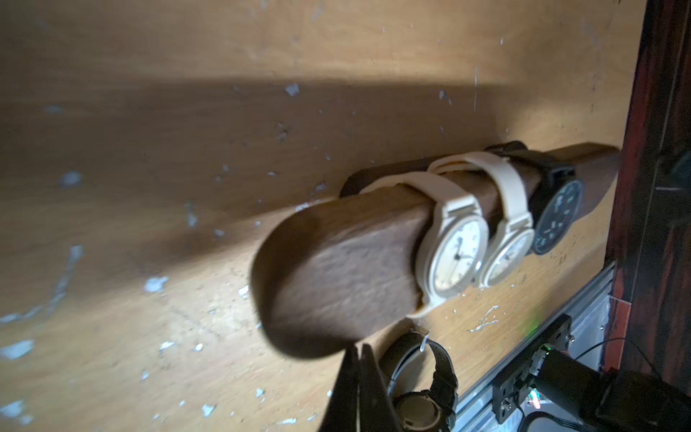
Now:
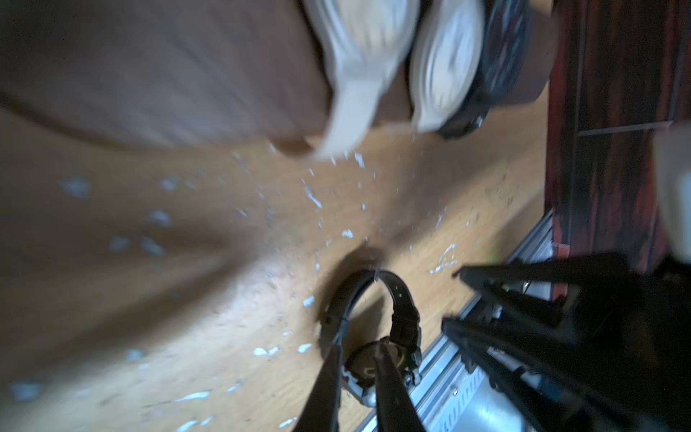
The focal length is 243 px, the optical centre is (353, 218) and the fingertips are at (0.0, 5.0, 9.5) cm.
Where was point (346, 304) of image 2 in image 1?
[395, 366]
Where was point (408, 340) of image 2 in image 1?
[445, 402]
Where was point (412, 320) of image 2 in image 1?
[451, 385]
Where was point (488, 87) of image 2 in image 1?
[538, 245]
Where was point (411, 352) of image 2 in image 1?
[446, 415]
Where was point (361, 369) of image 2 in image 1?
[402, 418]
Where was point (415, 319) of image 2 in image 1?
[454, 385]
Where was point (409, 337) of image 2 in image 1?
[446, 399]
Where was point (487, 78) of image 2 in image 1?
[536, 243]
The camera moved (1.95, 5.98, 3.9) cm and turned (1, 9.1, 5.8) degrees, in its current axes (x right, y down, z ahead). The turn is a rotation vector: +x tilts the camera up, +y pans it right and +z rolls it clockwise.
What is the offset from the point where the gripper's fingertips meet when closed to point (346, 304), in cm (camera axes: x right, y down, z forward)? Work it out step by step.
Match in image 1: (395, 366)
Lens distortion: small, but non-square pixels can throw off triangulation
Depth by eye ≈ 15.8 cm
Right of the camera ≈ -0.4 cm
Down from the camera ≈ 5.2 cm
From the fingertips = (right, down, depth) - fingertips = (-0.4, 5.2, 15.8) - (0.0, 5.0, 9.5) = (-0.4, 0.2, 6.3) cm
Between the fingers? no
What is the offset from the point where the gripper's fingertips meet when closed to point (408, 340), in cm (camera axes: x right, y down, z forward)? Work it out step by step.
Match in image 1: (445, 402)
Lens distortion: small, but non-square pixels can throw off triangulation
Depth by eye ≈ 17.6 cm
Right of the camera ≈ 4.0 cm
Down from the camera ≈ 8.3 cm
From the fingertips = (right, down, depth) - fingertips = (4.0, 8.3, 17.6) - (0.0, 5.0, 9.5) = (4.0, 3.3, 8.1) cm
Between the fingers? no
